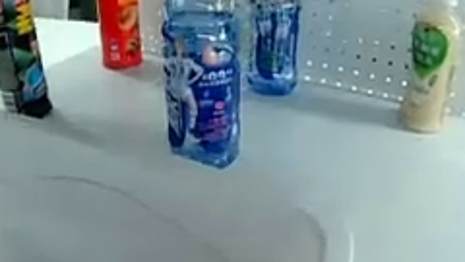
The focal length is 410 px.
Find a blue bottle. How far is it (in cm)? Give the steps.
Position in the image: (198, 24)
Edges: (163, 58), (239, 58)
Size in the image = 239 − 163 = 76 px
Actual size ≈ 6.5 cm
Distance = focal length × actual size / size in the image = 410 × 6.5 / 76 = 35.1 cm
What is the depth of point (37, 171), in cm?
37.9
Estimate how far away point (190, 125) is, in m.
0.37
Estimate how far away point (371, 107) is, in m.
0.51
